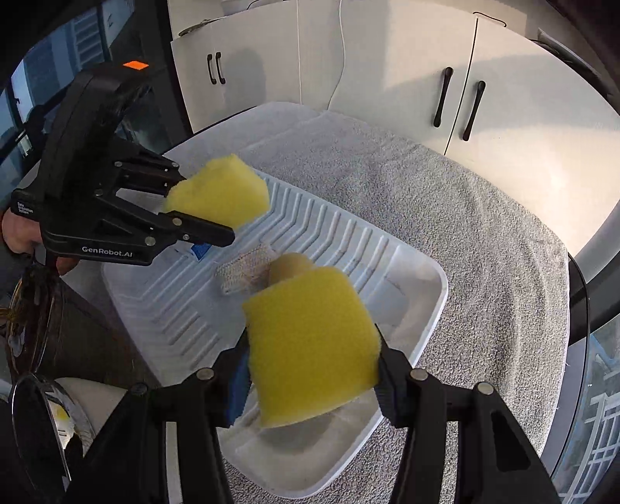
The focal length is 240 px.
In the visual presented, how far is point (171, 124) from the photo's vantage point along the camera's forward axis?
0.893 meters

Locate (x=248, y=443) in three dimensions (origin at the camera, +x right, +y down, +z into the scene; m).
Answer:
(-0.040, 0.112, 0.119)

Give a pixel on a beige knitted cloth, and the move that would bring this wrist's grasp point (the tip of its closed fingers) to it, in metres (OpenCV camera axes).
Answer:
[244, 271], offset (-0.052, -0.035, 0.049)

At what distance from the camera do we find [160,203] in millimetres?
261

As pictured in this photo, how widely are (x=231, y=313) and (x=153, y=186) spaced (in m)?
0.128

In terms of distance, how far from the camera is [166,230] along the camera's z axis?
0.131m

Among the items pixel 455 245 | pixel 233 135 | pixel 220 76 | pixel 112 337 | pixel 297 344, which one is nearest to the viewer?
pixel 297 344

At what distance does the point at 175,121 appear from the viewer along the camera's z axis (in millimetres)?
899

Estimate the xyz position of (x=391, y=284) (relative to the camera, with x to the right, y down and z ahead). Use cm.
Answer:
(6.8, 1.3, 19.1)

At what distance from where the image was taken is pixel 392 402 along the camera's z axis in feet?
0.223

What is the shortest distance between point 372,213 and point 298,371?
194mm

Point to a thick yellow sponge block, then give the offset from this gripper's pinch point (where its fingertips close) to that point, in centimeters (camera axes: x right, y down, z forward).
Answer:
(310,341), offset (-0.1, -0.7, -3.5)

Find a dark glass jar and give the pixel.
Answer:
(58, 330)

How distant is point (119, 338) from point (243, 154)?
29.0cm

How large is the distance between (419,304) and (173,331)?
198 mm

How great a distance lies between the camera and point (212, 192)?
141mm

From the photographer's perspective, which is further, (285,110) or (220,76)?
(220,76)

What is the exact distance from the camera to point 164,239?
0.130m

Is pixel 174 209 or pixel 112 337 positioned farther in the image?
pixel 112 337

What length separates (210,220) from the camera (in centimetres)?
15.5
